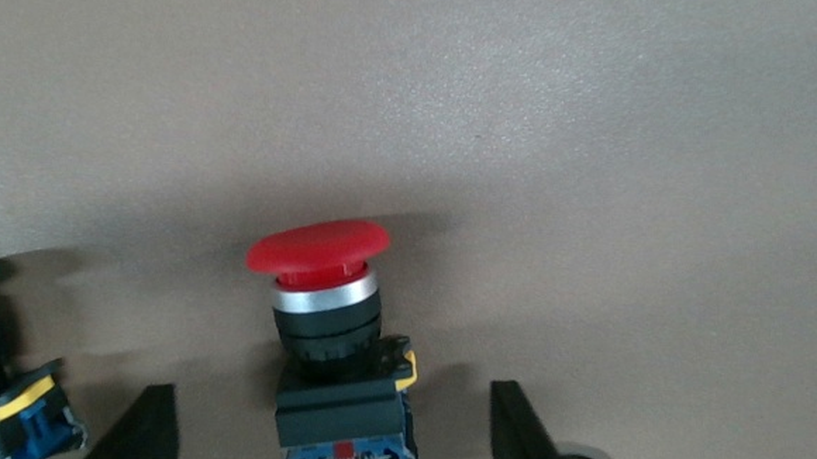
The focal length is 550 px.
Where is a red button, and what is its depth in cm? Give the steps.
Position in the image: (314, 256)
Endpoints: (252, 270), (389, 242)
Size in the image = sqrt((389 - 252)^2 + (270 - 242)^2) = 140 px
Physical size: about 3.8 cm
Depth = focal length * physical size / size in the image = 550 * 3.8 / 140 = 14.9 cm
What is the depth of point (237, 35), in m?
0.16
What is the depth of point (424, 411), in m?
0.17
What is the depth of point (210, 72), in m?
0.16
